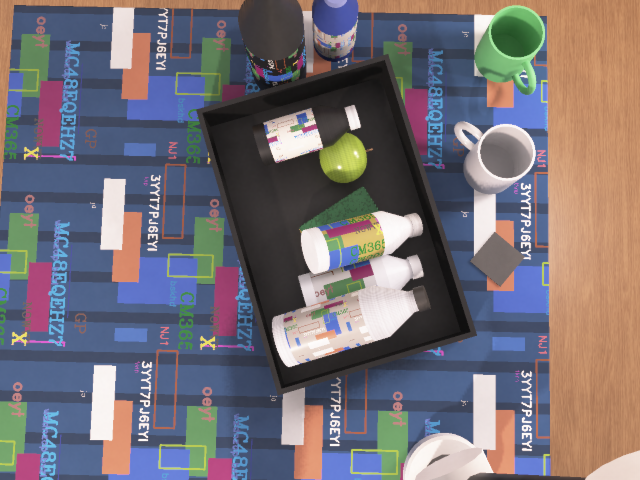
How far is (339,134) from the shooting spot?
1.00 metres

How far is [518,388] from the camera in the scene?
1056 millimetres

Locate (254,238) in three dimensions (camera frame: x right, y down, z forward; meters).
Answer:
(-0.089, -0.002, 1.077)

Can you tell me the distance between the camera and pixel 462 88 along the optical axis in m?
1.10

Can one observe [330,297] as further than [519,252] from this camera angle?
No

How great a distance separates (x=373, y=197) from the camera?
1082 mm

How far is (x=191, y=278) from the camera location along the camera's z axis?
107.4 centimetres

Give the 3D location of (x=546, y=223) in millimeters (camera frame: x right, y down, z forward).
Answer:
(309, -23, 1080)

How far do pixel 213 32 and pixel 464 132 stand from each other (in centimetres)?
37.8

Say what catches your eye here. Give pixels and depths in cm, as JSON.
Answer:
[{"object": "tile", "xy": [497, 259], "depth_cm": 107.3}]

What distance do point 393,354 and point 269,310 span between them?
0.18m

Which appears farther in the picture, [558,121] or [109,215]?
[558,121]

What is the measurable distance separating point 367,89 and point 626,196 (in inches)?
40.45

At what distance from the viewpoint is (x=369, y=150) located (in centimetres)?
105.4

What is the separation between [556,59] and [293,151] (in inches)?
45.08

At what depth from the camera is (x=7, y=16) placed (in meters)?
1.93

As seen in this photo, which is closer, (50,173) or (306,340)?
(306,340)

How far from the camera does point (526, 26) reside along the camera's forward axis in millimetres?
1054
